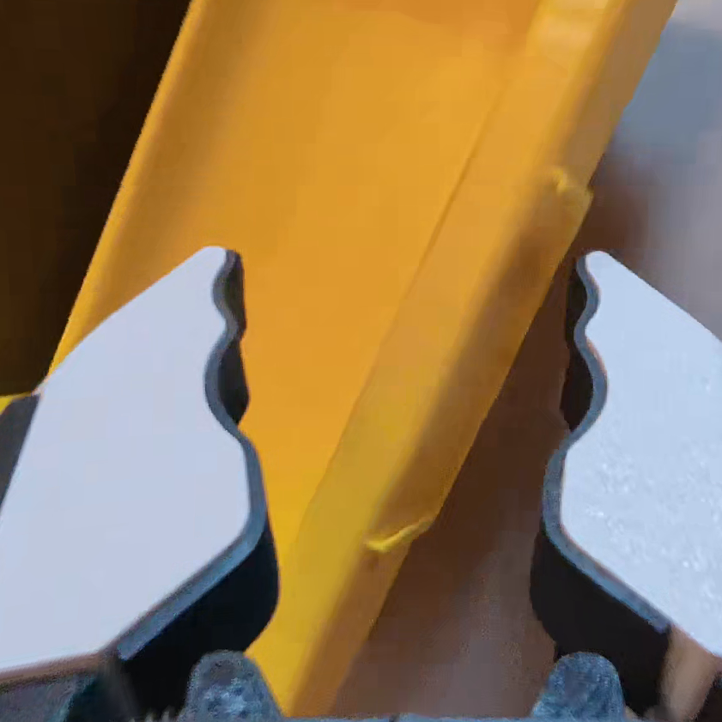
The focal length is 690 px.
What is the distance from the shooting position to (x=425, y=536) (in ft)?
0.605

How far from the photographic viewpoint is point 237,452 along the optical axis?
84 millimetres

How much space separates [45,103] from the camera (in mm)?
195

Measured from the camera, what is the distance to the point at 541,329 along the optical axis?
0.167 meters

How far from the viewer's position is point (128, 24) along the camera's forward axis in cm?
19.9

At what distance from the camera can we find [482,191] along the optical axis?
11.7 cm

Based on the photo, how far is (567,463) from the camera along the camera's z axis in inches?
3.16

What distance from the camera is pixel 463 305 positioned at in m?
0.119
